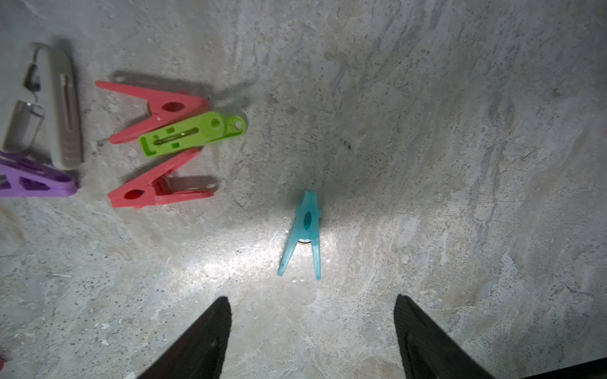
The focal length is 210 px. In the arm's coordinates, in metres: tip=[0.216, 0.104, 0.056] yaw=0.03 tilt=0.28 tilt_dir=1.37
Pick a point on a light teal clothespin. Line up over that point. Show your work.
Light teal clothespin: at (305, 230)
Going straight down, the gripper lands at: (302, 249)
Gap right in the image ≈ 0.002 m
Gap up in the image ≈ 0.018 m
Image right, in the arm's axes = (cos(yaw), sin(yaw)) = (cos(0.03), sin(0.03)) = (1.000, 0.030)
Image up, in the arm's axes = (-sin(yaw), cos(yaw)) = (-0.030, 1.000)
Move = gap right × image right + gap up × image up = 0.002 × (1.000, 0.030) + 0.018 × (-0.030, 1.000) = (0.001, 0.018) m
New position = tip + move = (0.216, 0.104) + (0.001, 0.018) = (0.217, 0.122) m
Distance to move = √(0.001² + 0.018²) = 0.018 m
Lined up before moving (within 0.02 m)? 0.018 < 0.02, so yes
